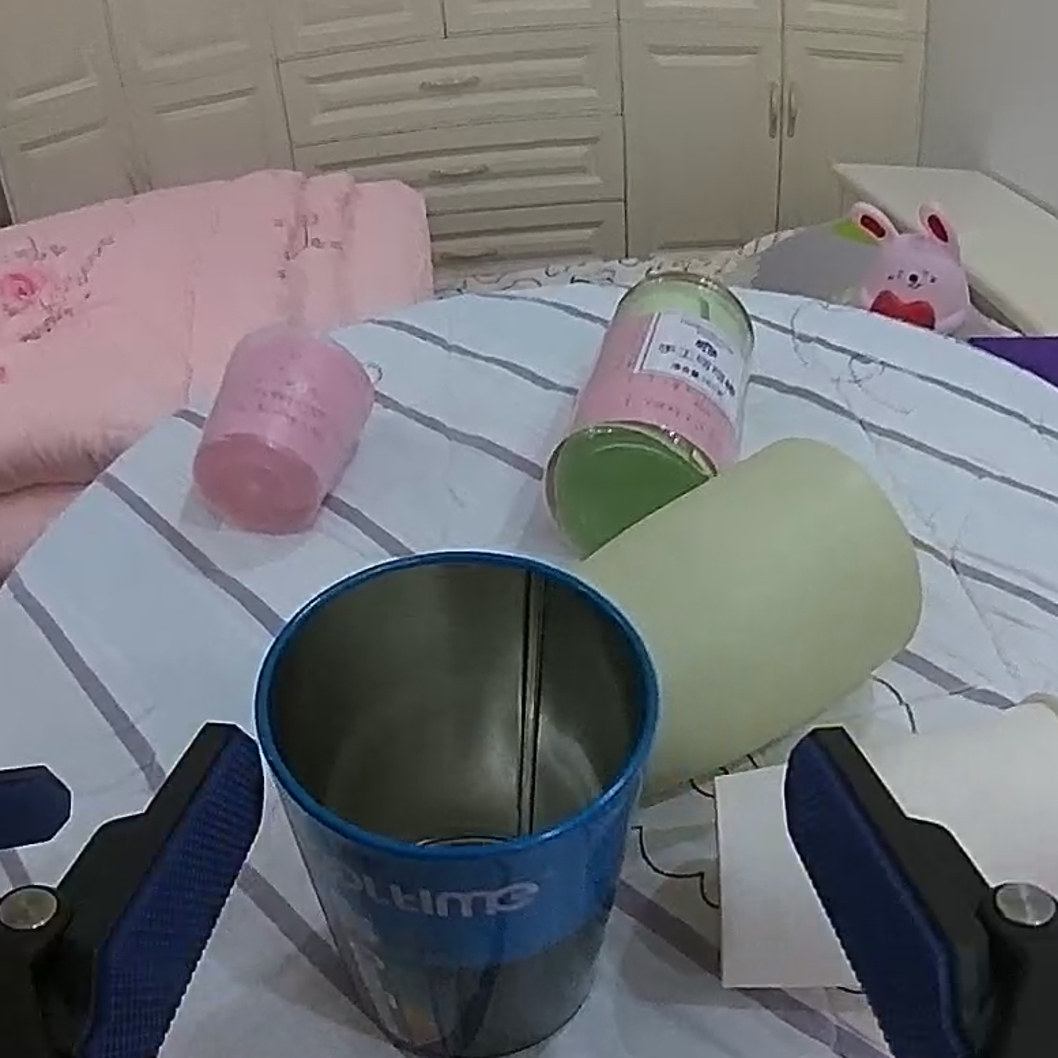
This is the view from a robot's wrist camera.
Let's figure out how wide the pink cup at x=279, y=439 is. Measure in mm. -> 61 mm
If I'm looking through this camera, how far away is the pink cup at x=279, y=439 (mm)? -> 311 mm
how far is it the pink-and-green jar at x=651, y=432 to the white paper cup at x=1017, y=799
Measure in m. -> 0.165 m
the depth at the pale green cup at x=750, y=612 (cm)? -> 20.6 cm
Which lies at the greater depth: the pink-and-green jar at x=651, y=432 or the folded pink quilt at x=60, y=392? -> The folded pink quilt
